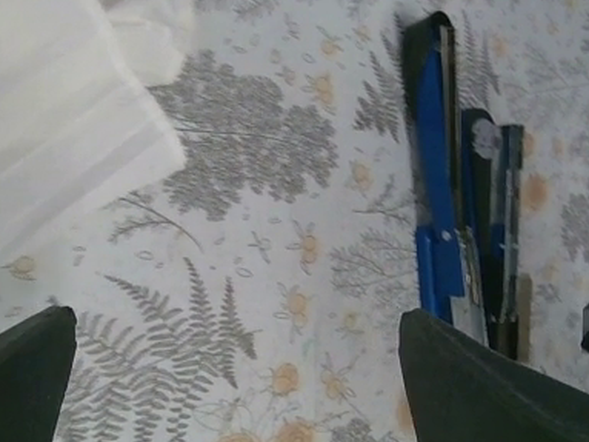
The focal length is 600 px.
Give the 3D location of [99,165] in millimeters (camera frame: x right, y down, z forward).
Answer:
(-86, -24, 259)

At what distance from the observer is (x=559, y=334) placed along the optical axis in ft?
1.698

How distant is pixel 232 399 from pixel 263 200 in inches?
4.37

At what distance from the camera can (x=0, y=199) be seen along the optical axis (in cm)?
23.0

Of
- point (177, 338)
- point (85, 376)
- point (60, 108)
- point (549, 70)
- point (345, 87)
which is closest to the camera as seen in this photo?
point (60, 108)

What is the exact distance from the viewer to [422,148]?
40.7cm

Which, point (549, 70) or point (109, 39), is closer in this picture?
point (109, 39)

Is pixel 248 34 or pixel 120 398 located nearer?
pixel 120 398

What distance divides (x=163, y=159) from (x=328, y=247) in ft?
0.421

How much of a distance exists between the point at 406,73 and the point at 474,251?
0.127 metres

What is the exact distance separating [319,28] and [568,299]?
0.327 metres

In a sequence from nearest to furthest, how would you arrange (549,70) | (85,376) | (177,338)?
(85,376) < (177,338) < (549,70)

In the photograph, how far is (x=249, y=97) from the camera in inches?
13.21

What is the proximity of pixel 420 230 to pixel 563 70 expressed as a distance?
0.229m

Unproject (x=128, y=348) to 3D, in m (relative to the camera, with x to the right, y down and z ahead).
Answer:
(-0.082, 0.063, 0.288)

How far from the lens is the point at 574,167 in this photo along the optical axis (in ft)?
1.757

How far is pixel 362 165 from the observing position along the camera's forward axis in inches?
15.17

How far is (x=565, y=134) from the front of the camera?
528mm

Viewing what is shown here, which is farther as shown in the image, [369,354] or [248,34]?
[369,354]

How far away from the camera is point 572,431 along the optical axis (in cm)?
7.5

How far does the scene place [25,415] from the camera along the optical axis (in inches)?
4.41

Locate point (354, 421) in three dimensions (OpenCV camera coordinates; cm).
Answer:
(3.7, 12.6, 37.6)

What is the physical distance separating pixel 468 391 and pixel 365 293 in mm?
281
